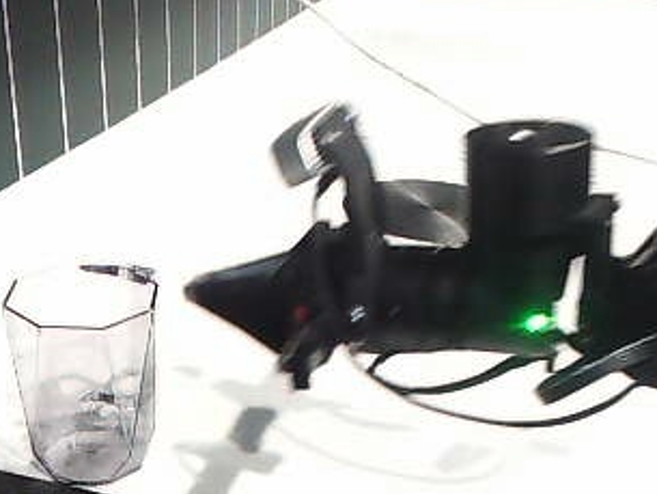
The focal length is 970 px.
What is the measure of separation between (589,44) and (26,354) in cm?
120.9

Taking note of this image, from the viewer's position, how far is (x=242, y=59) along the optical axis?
121.9 cm

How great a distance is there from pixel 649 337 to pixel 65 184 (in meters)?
0.536

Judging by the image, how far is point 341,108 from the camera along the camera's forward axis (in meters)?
0.481

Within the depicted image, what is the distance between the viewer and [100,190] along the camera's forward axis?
0.876 meters

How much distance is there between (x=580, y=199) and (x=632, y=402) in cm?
23.3

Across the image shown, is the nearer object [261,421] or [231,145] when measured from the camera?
[261,421]

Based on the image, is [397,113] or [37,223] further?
[397,113]

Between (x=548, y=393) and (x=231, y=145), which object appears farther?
(x=231, y=145)

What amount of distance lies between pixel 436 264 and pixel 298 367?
0.296 feet

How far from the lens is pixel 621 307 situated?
18.26 inches

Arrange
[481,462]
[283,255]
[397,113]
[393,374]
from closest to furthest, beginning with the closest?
[283,255] → [481,462] → [393,374] → [397,113]

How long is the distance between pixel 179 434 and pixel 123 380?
0.084 metres

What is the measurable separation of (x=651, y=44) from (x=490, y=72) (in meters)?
0.360

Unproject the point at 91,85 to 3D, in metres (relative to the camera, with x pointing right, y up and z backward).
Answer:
(-0.207, 0.140, -0.862)

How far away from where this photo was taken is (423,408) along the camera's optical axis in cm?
61.2

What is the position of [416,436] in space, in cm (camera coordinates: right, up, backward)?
(5.3, -11.4, -58.4)

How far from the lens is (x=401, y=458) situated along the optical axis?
0.561 meters

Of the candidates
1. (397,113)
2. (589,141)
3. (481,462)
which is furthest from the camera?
(397,113)

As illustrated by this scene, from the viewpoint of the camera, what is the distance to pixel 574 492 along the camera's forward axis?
54.1 centimetres

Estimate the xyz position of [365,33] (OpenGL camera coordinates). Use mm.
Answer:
(52, 306, -1440)

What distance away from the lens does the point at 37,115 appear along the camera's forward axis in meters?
0.785

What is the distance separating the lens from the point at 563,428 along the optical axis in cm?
60.1
